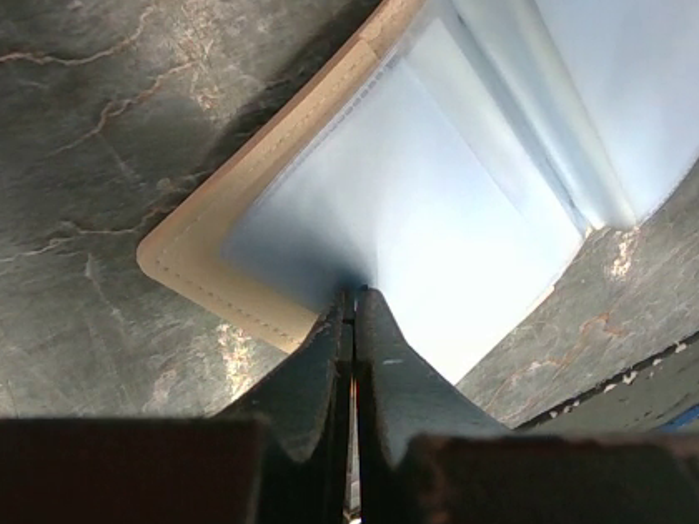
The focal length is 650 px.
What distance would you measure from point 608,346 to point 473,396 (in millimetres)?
65

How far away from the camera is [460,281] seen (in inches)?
6.49

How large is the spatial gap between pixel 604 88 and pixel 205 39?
90 mm

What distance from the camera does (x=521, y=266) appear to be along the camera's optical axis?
174mm

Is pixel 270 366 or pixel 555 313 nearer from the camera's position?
pixel 270 366

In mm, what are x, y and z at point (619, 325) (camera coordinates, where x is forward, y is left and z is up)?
(238, -99, -23)

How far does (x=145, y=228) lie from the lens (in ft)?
0.389

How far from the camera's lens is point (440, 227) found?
0.492ft

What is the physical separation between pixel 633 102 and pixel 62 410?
14.3 centimetres

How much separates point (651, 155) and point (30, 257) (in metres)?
0.144

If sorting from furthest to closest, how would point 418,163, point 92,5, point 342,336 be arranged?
point 418,163 > point 342,336 > point 92,5

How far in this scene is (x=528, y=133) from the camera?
14.8 cm

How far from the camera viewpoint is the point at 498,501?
3.2 centimetres

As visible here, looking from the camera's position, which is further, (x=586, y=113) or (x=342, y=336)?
(x=586, y=113)

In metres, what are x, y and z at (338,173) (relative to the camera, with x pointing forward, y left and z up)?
(0.129, 0.002, 0.018)

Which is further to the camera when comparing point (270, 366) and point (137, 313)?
point (270, 366)

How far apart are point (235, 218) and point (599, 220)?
0.105 metres

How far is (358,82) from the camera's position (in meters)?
0.120

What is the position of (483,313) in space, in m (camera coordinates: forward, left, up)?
(0.178, -0.037, -0.014)

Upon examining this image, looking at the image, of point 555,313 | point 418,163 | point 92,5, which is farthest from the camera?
point 555,313

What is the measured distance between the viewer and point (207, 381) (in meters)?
0.148

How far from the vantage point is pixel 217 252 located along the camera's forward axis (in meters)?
0.126
